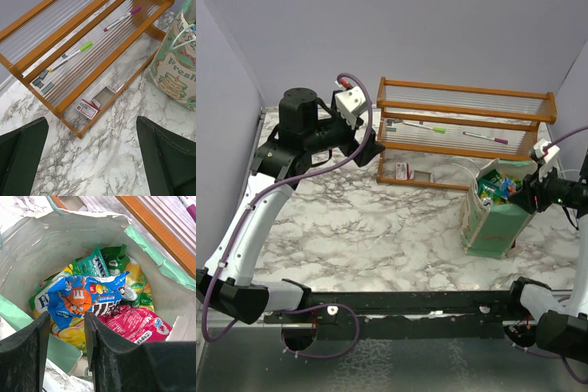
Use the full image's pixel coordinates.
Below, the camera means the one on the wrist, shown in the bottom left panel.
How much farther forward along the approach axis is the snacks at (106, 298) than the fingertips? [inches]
1.4

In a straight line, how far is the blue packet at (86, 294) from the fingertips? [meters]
0.040

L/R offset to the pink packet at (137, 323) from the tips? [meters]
right by 0.092

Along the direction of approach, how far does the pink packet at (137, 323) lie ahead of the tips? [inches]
1.0

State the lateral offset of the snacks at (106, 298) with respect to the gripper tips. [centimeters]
right by 4.6

